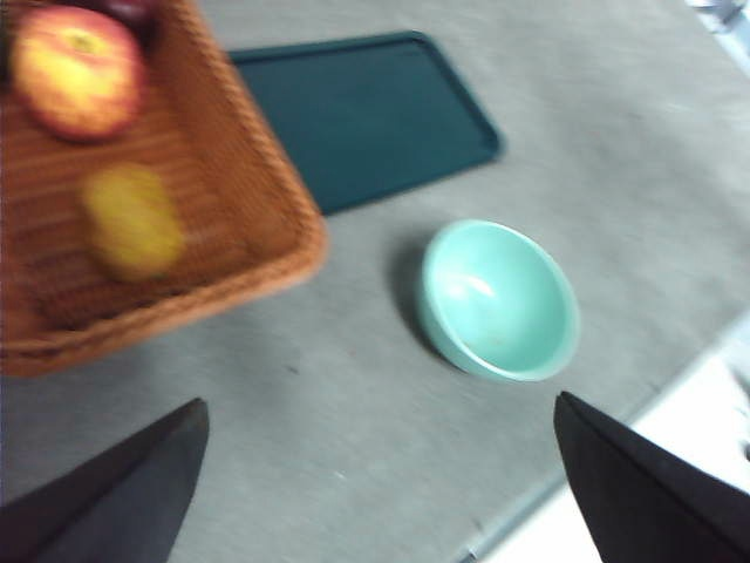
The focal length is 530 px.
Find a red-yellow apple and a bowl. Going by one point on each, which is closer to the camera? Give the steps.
Red-yellow apple: at (76, 65), depth ≈ 30.1 cm
Bowl: at (496, 299), depth ≈ 43.5 cm
Depths: 30.1 < 43.5
Closer: red-yellow apple
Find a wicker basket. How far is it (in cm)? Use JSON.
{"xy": [249, 214], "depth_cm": 36.0}
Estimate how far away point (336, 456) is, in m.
0.340
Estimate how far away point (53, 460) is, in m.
0.283
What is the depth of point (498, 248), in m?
0.422
